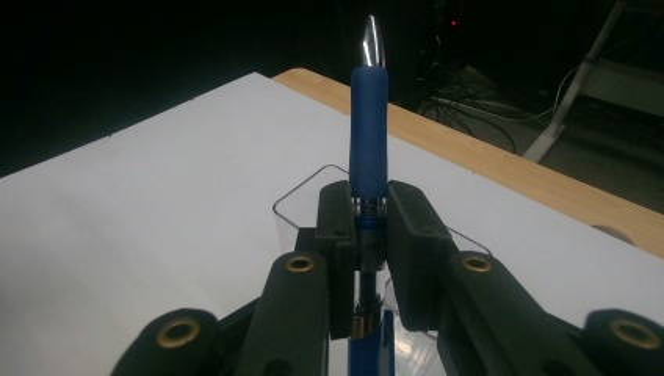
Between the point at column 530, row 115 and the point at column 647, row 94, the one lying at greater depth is the point at column 530, row 115.
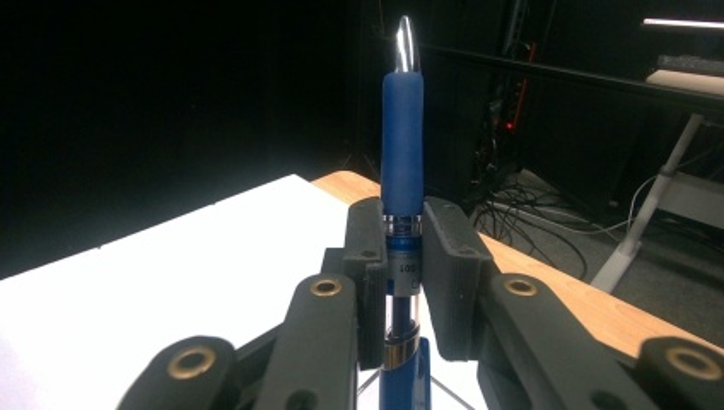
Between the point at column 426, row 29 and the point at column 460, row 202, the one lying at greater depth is the point at column 460, row 202.
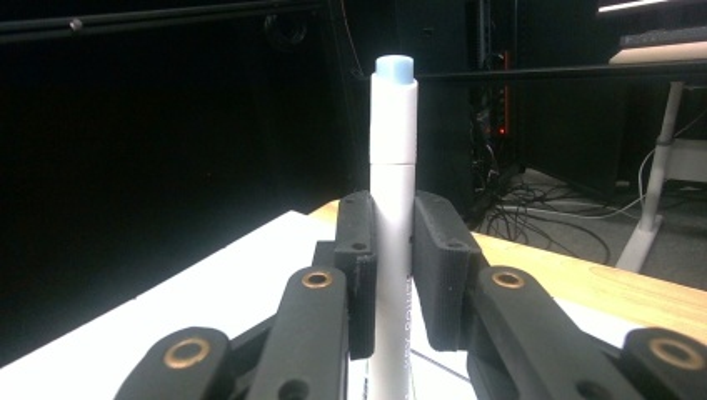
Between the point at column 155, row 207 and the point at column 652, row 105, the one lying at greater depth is the point at column 652, row 105.
